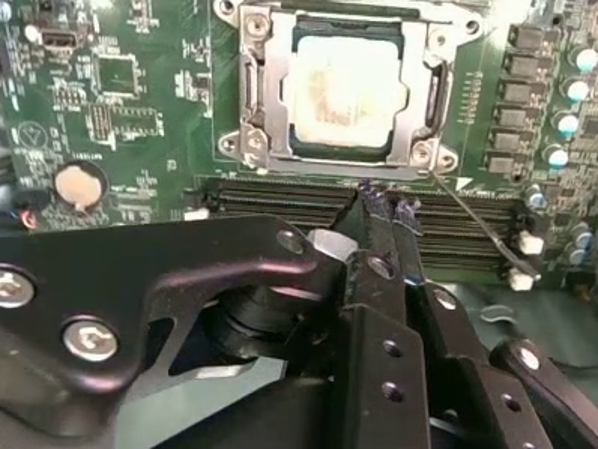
**Question:** I want to know how far the coin battery at pixel (77, 182) is from the camera. Answer in a sentence.
**Answer:** The range from the camera to the coin battery at pixel (77, 182) is 27 centimetres.

**Question:** how far apart point (149, 272) and the cpu cover at pixel (419, 84)
Answer in a sentence.
**Answer:** The distance separating point (149, 272) and the cpu cover at pixel (419, 84) is roughly 17 centimetres.

**Question:** In this photo, does point (138, 165) lie less than 60 centimetres from the point the shot was taken from? Return a boolean.
**Answer:** True

**Question:** I wonder if point (149, 272) is further away from the camera than the cpu cover at pixel (419, 84). Return a boolean.
**Answer:** False

